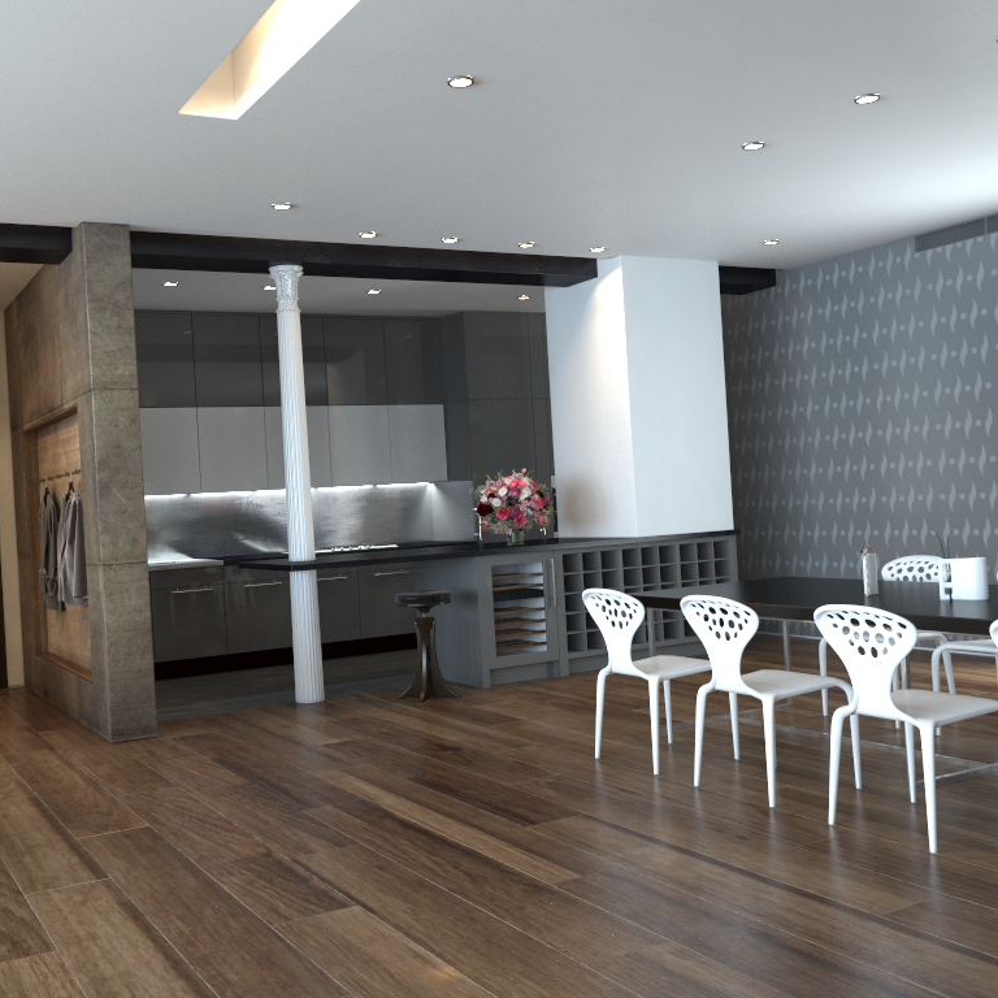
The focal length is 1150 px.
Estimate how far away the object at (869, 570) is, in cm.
535.0
